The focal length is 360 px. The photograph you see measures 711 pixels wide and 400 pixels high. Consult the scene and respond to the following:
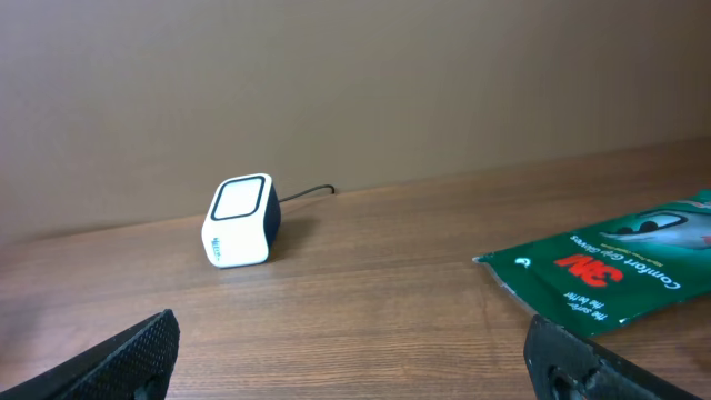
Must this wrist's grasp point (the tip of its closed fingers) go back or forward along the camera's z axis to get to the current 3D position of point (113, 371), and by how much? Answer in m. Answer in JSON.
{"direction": "back", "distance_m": 0.025}

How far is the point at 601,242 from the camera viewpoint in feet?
1.188

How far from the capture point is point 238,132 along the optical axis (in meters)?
0.608

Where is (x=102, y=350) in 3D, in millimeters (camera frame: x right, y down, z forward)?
(-49, 30, 70)

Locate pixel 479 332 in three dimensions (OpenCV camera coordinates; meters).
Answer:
(0.111, 0.117, 0.313)

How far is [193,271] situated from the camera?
0.504 metres

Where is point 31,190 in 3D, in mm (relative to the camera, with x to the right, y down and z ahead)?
(-627, -16, 698)

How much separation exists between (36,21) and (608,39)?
33.44 inches

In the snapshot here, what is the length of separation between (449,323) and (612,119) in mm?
450

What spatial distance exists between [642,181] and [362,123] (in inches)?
15.62

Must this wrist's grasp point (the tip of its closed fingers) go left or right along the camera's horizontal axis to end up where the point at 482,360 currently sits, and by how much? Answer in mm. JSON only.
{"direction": "right", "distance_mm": 105}

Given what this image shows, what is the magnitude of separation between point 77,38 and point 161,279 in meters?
0.402

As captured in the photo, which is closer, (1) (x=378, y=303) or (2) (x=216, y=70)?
(1) (x=378, y=303)

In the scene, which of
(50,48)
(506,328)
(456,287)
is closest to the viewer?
(506,328)

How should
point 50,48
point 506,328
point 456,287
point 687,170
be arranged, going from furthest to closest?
point 50,48 → point 687,170 → point 456,287 → point 506,328

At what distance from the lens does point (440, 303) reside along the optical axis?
0.354m

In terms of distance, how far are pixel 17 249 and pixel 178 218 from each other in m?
0.352

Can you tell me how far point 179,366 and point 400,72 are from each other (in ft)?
1.544

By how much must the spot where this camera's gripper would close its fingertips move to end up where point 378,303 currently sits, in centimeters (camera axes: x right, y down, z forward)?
(2.7, 7.3, 27.7)

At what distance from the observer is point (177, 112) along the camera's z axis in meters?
0.600

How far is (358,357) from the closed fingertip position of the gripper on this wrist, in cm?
24.5

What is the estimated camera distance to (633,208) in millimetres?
425

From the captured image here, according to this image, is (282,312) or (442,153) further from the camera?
(442,153)

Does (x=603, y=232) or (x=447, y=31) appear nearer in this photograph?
(x=603, y=232)

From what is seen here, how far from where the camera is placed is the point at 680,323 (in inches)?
11.09

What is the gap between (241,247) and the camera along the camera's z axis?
0.475 meters

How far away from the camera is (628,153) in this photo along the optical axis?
0.548 metres
